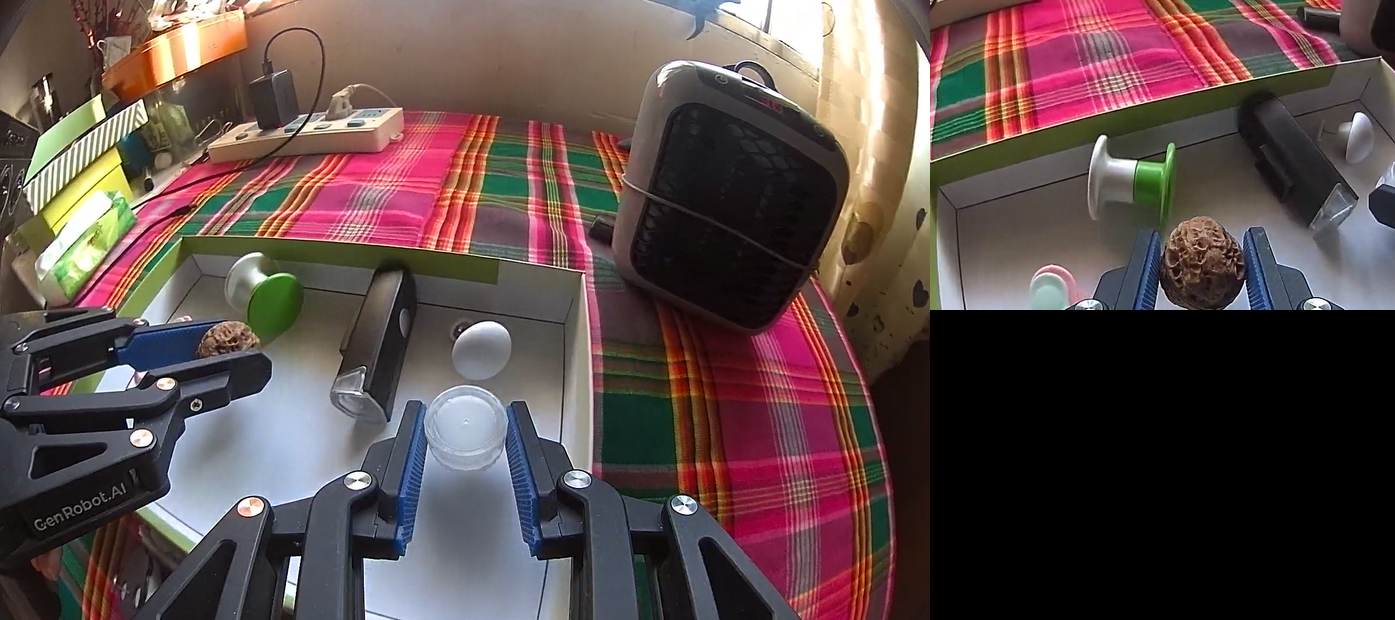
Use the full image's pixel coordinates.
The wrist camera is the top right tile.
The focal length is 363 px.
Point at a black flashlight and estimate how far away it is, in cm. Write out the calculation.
Location: (1291, 168)
Edges: (1266, 182), (1316, 143)
Size in pixels = sqrt((1316 - 1266)**2 + (182 - 143)**2) = 63 px
Real size ~ 2.8 cm
Depth = focal length * real size / size in pixels = 363 * 2.8 / 63 = 16.1 cm
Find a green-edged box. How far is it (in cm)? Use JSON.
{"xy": [1095, 133], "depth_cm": 14.5}
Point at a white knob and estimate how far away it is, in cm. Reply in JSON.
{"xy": [1356, 138], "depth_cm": 16.7}
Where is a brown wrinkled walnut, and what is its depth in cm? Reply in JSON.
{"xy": [1203, 272], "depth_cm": 10.2}
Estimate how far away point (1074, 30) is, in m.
0.238
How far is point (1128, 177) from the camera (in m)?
0.134
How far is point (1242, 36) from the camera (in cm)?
24.5
